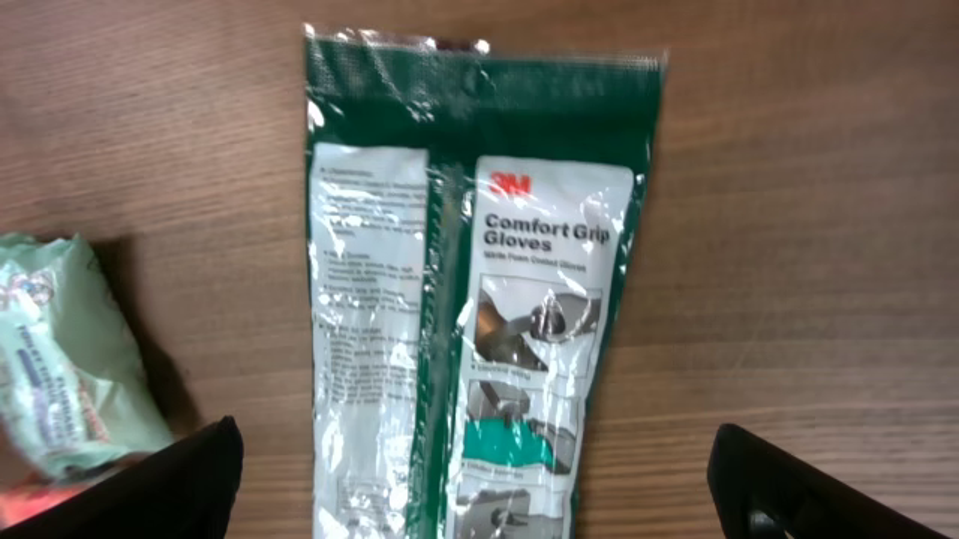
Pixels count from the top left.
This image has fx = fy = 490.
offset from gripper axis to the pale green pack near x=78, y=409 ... 0.186 meters to the left; 0.083 meters down
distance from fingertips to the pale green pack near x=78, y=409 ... 0.229 meters
